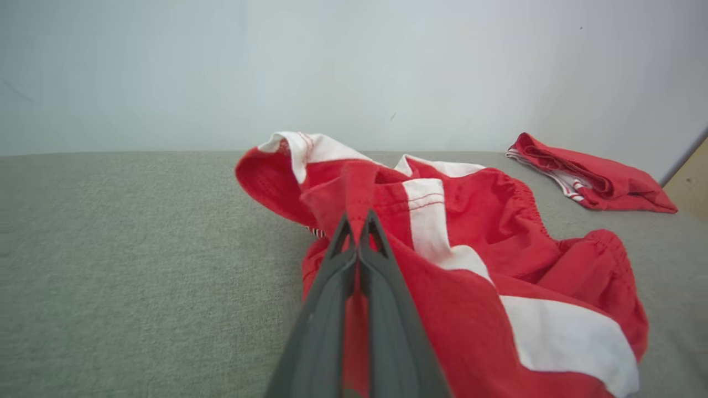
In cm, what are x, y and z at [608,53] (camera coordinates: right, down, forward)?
(58.0, -30.7, 57.3)

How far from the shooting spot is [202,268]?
0.576 feet

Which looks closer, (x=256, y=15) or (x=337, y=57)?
(x=256, y=15)

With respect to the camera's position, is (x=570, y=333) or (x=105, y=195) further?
(x=105, y=195)

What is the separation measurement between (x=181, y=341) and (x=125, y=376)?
0.026m

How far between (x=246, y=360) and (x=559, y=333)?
158mm

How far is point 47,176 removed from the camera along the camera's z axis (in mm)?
242

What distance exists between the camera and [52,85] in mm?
351

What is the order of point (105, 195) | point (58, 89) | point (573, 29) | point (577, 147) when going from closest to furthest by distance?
point (105, 195), point (58, 89), point (573, 29), point (577, 147)

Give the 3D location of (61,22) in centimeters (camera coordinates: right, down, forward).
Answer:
(-36.9, -21.4, 31.9)

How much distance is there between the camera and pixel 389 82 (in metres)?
0.486

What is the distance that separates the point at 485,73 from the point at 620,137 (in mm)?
551

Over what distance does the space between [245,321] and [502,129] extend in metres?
0.654

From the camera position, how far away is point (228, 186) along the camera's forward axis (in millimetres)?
255

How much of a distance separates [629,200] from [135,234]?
53.8 centimetres

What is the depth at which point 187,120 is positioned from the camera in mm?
427

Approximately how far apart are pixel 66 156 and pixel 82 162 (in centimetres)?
3.8

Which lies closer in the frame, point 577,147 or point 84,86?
point 84,86

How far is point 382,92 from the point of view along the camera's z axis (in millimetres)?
492

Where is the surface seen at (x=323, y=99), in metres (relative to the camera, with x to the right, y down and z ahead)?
(-0.047, -0.158, 0.470)

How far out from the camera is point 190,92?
407 millimetres

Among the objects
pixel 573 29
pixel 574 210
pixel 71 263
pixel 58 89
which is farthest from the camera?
pixel 573 29

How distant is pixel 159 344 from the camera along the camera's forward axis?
0.137 m
